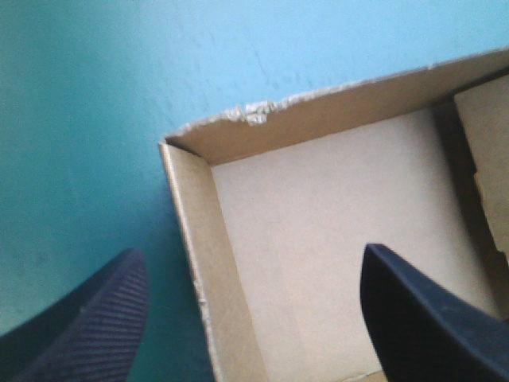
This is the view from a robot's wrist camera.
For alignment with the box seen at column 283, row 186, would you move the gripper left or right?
right
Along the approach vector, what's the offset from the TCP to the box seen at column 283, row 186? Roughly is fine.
6 inches
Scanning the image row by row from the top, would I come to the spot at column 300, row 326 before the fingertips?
no
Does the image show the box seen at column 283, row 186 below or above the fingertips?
above
